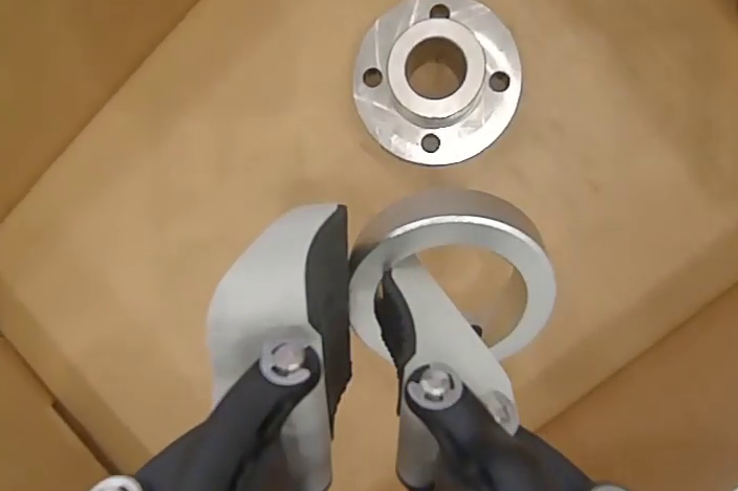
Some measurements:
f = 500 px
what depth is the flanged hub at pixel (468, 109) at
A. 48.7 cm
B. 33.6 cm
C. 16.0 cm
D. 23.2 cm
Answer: C. 16.0 cm
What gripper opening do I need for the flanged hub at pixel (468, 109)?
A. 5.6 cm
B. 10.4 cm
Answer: A. 5.6 cm
